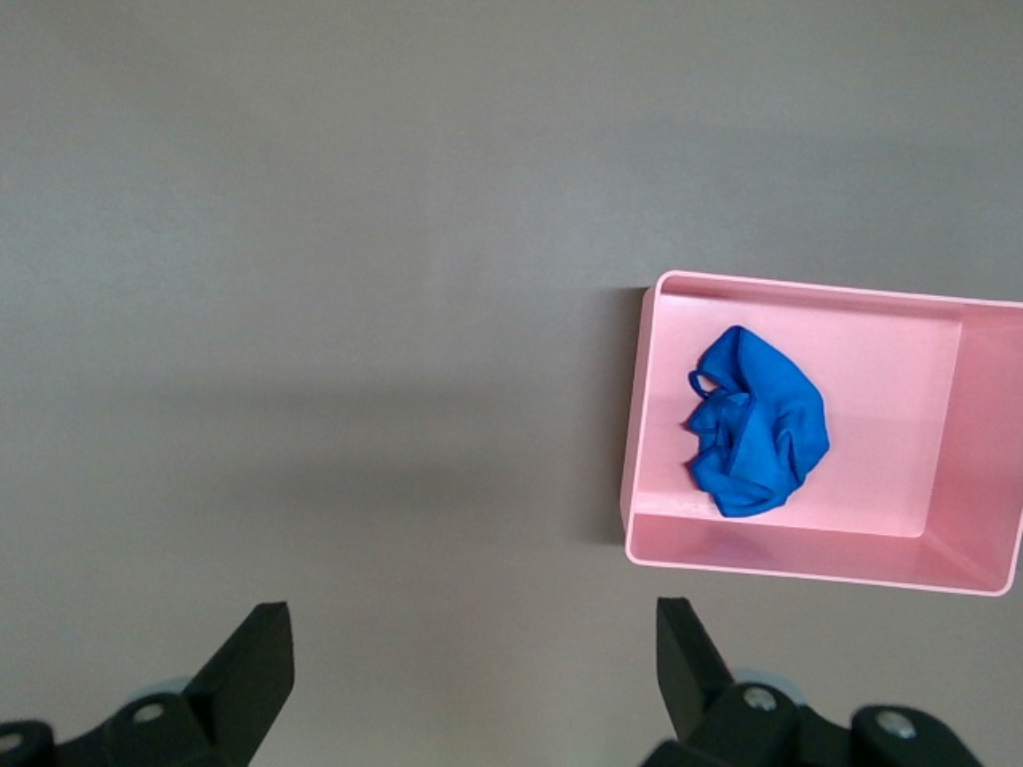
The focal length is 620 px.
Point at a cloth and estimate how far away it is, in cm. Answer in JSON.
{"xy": [758, 424], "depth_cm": 55.0}
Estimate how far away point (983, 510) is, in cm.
53.8
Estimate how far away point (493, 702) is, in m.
0.65
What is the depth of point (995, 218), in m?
0.56
